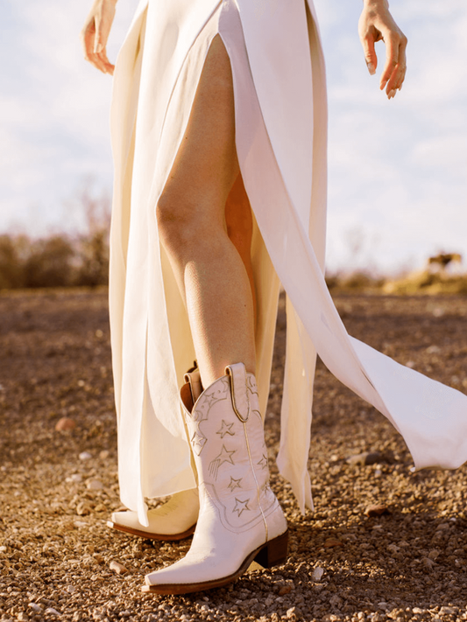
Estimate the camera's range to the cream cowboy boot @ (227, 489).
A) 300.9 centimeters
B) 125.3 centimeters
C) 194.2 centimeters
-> B
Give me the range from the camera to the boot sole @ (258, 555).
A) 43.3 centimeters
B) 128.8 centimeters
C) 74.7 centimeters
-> B
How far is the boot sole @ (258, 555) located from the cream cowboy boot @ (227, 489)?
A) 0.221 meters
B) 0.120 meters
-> B
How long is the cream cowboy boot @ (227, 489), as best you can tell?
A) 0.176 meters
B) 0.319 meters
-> B
